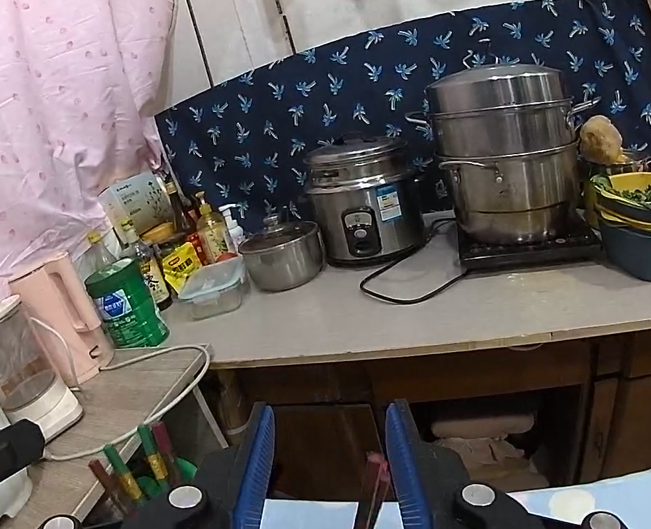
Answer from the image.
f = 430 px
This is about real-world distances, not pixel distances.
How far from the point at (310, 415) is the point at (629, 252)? 703mm
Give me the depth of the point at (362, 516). 193mm
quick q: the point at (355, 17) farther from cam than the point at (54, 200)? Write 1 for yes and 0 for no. 1
